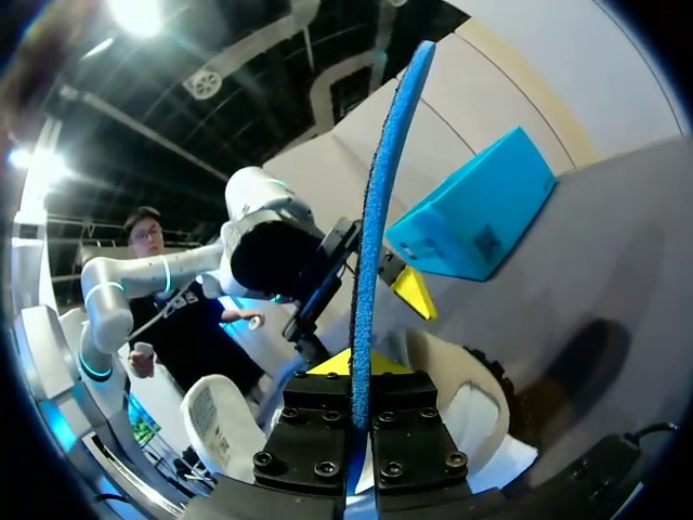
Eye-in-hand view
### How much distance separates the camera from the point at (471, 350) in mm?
approximately 214 mm

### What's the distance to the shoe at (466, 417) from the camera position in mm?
approximately 77 mm

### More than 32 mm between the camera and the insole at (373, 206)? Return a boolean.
true

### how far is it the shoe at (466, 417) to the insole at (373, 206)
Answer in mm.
approximately 97 mm

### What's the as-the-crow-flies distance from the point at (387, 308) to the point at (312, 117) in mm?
approximately 5787 mm

